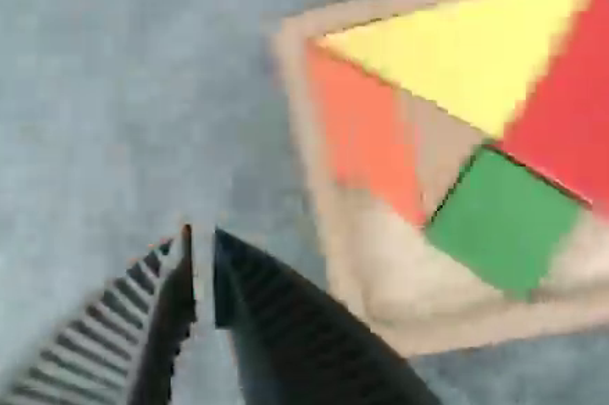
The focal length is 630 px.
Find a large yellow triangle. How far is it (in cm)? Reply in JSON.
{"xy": [470, 54], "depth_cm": 18.4}
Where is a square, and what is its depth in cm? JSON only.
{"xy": [501, 222], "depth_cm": 18.1}
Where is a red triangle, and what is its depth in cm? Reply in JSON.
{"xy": [587, 131], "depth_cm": 18.0}
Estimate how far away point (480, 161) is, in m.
0.182
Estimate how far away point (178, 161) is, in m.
0.205
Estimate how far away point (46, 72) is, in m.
0.207
